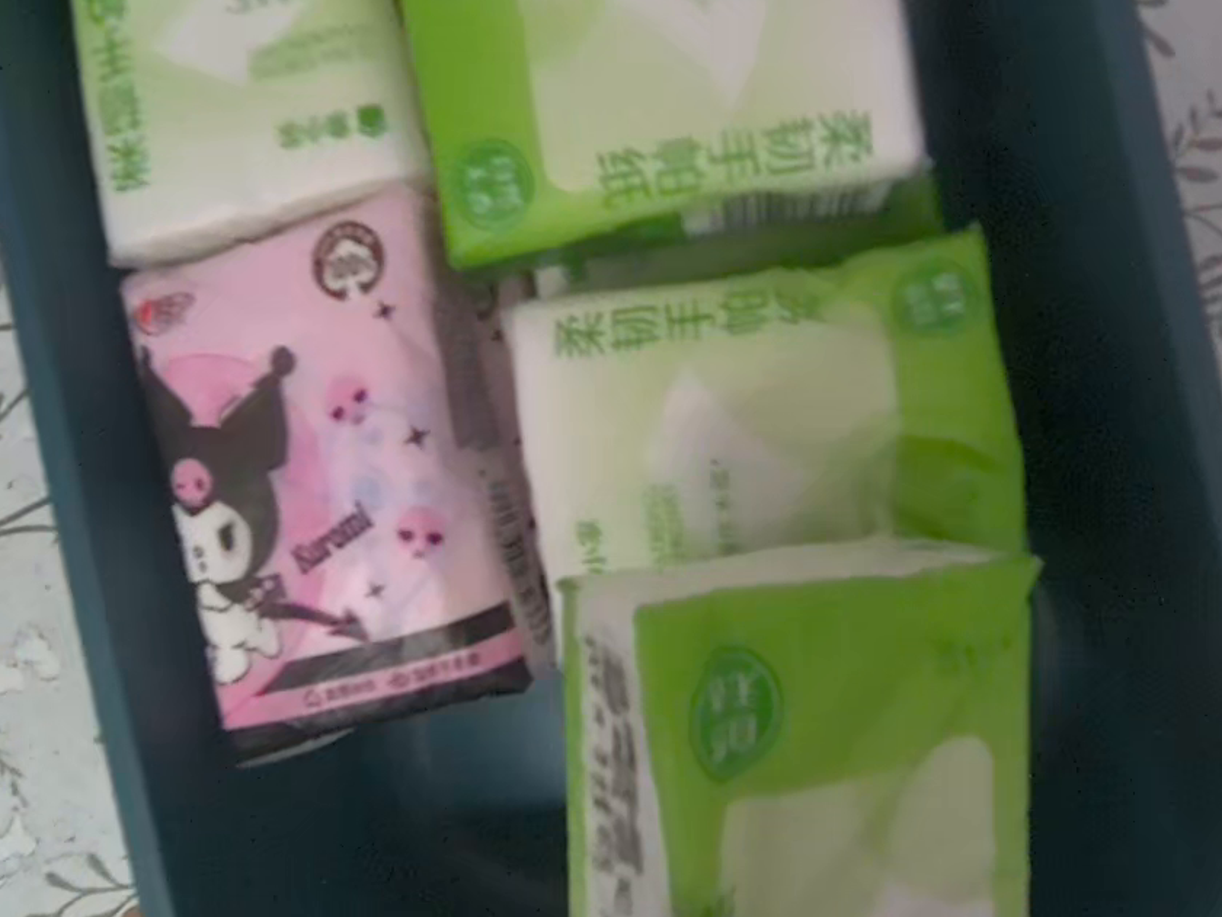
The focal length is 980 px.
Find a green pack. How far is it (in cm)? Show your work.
Location: (781, 406)
Edges: (525, 465), (1005, 388)
Apparent span = √((1005 - 525)² + (465 - 388)²) = 486 px
Actual span ≈ 6.8 cm
Depth = focal length × actual span / apparent span = 980 × 6.8 / 486 = 13.7 cm
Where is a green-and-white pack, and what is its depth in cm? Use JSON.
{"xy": [781, 734], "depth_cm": 9.2}
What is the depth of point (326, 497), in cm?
14.3
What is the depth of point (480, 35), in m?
0.141
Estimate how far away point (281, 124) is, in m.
0.146
